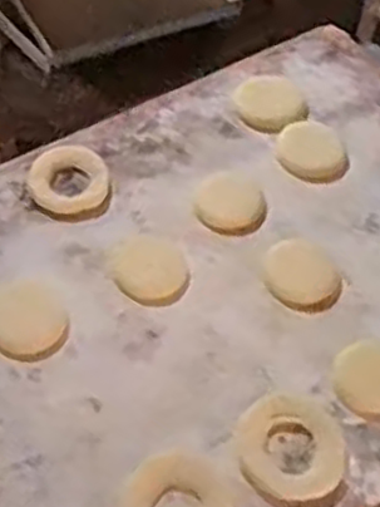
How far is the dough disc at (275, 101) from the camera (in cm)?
83.1
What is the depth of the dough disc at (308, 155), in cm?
79.3
